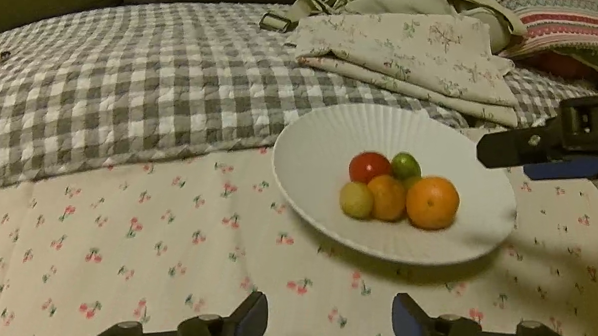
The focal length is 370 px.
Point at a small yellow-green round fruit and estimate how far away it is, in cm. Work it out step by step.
Location: (355, 200)
Opposite edges: (354, 217), (358, 182)
Apparent span = sqrt((358 - 354)^2 + (217 - 182)^2) = 35 px
Real span: about 2.6 cm
Depth = focal length * real span / apparent span = 370 * 2.6 / 35 = 27.5 cm
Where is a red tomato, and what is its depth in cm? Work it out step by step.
Location: (369, 165)
Opposite edges: (349, 174), (387, 159)
Apparent span = sqrt((387 - 349)^2 + (174 - 159)^2) = 41 px
Real span: about 3.5 cm
Depth = focal length * real span / apparent span = 370 * 3.5 / 41 = 31.6 cm
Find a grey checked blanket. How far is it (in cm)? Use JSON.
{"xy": [148, 81], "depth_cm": 32.2}
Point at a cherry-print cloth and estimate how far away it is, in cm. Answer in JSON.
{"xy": [46, 264], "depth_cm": 22.2}
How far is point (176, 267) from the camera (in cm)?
24.3
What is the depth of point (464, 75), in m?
0.47
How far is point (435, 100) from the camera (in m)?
0.42
